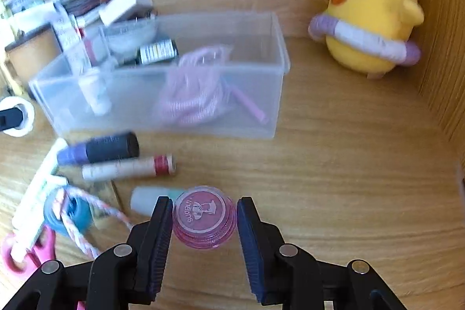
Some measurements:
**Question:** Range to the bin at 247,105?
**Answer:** About 0.190 meters.

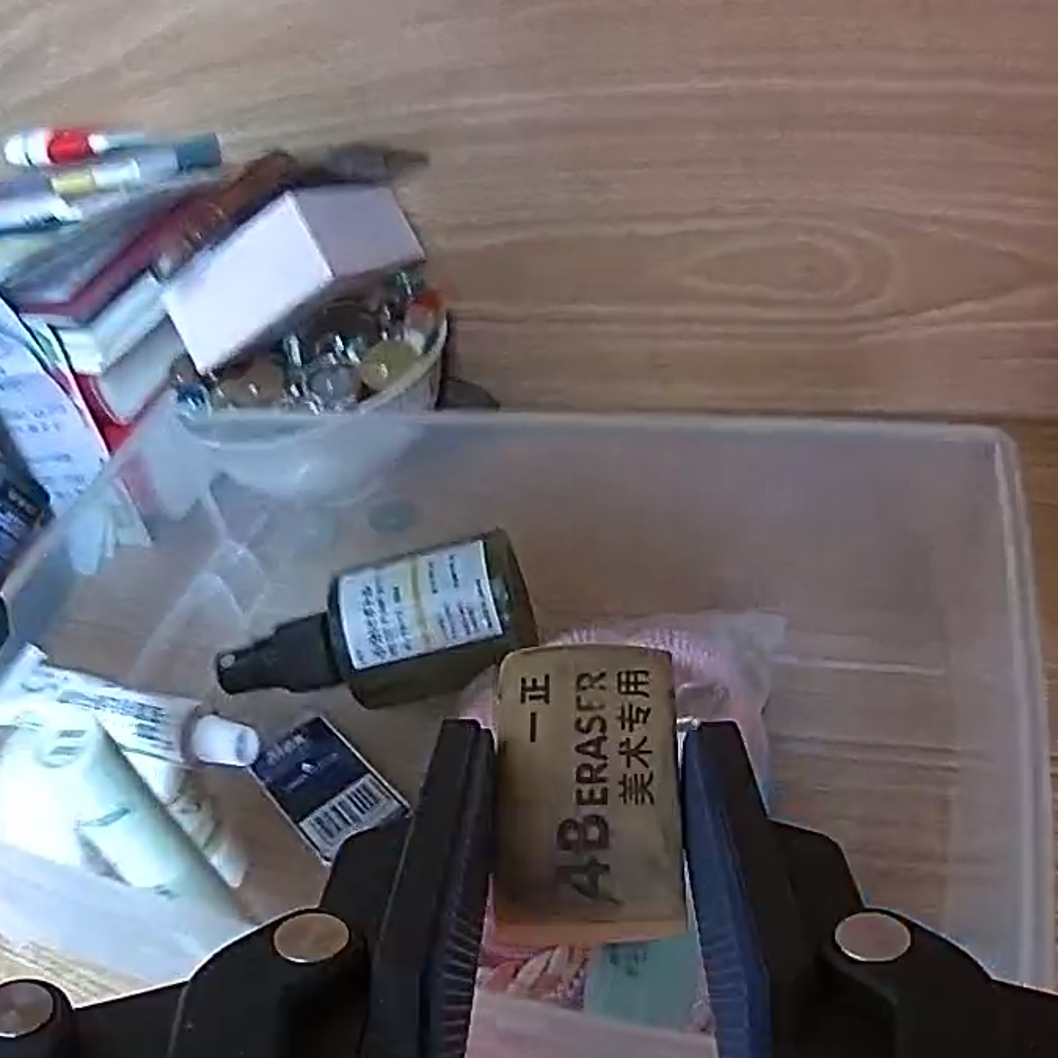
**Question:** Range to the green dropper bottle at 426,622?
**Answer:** About 0.254 meters.

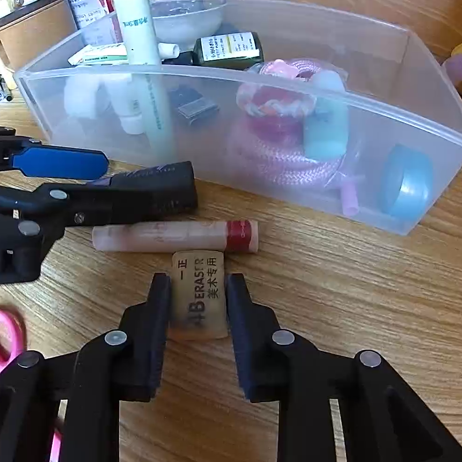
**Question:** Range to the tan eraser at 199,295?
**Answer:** About 0.119 meters.

